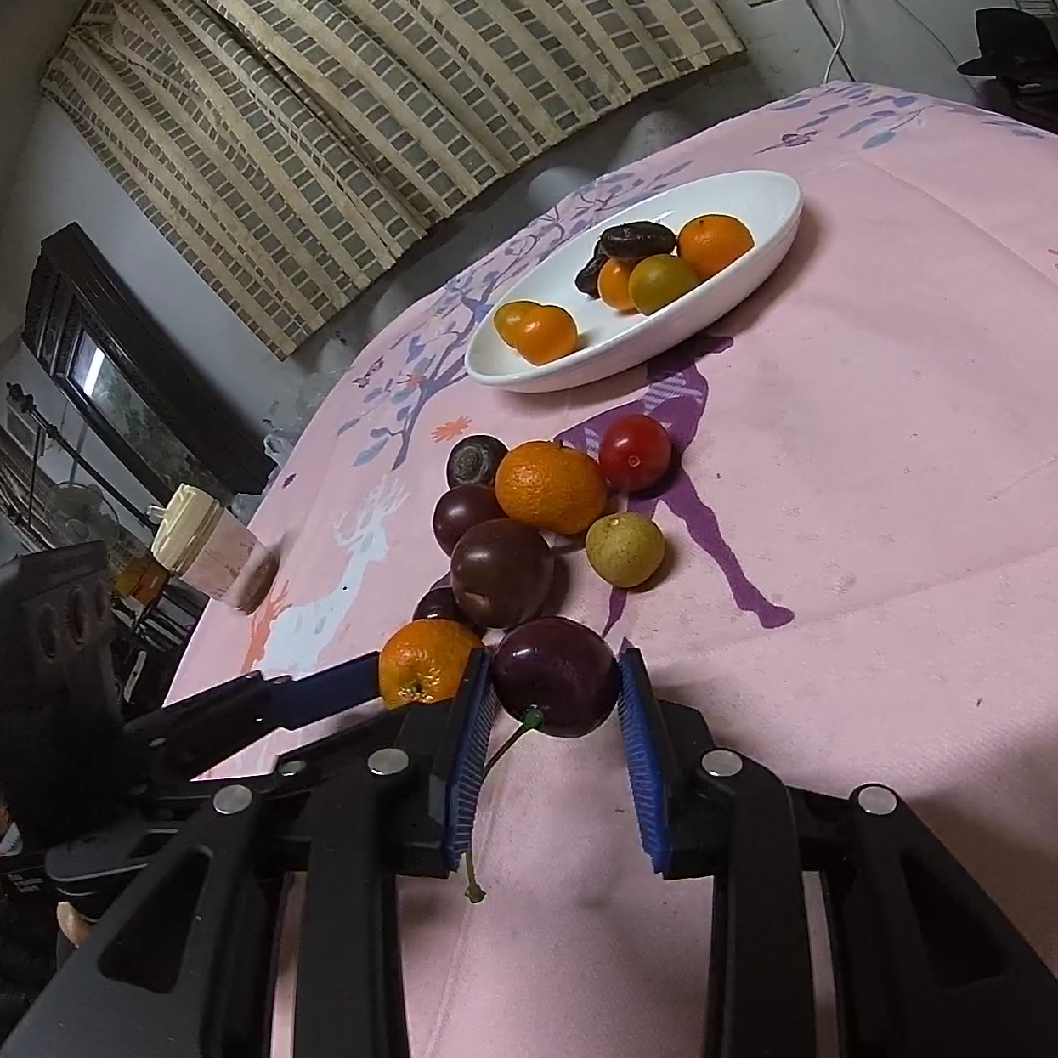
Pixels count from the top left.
1. Would moving the lidded cup a bit to the left, as the camera sees it, bring it sideways closer to the dark red cherry at column 554, row 675?
No
2. If a plate must go to the left of both the lidded cup and the dark red cherry at column 554, row 675 in the image, which one must it go beside, the lidded cup or the dark red cherry at column 554, row 675?
The lidded cup
3. If they were matching objects, which would take up more pixels in this wrist-camera shot, the lidded cup or the dark red cherry at column 554, row 675?
The dark red cherry
4. If a radar at the camera scanned the scene, which of the dark red cherry at column 554, row 675 or the lidded cup would give the longer echo delay?
The lidded cup
